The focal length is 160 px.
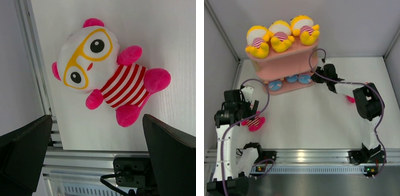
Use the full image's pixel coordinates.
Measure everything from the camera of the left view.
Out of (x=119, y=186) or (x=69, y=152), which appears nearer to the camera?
(x=119, y=186)

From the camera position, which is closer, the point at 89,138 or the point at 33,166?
the point at 33,166

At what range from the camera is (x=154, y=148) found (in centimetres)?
11.9

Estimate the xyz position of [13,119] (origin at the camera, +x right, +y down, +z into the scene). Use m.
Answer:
(-0.198, 0.050, 0.368)

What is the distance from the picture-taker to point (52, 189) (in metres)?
0.45

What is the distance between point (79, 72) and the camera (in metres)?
0.25

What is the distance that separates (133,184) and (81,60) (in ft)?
0.98

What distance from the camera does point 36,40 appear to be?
14.45 inches

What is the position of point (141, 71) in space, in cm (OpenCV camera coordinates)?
(7.2, -4.4, 26.2)

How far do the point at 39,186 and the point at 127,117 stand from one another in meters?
0.35

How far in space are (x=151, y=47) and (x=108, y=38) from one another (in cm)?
9.0

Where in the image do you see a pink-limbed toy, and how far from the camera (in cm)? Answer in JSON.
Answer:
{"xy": [120, 88], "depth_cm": 25.7}

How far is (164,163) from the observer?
0.334ft

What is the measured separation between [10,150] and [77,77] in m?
0.19

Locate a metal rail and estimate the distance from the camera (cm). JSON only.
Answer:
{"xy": [40, 81], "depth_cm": 40.2}

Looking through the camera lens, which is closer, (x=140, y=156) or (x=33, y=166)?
(x=33, y=166)

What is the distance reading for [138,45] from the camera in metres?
0.29

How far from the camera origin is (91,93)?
0.28m

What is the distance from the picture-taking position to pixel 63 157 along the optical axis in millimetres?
411
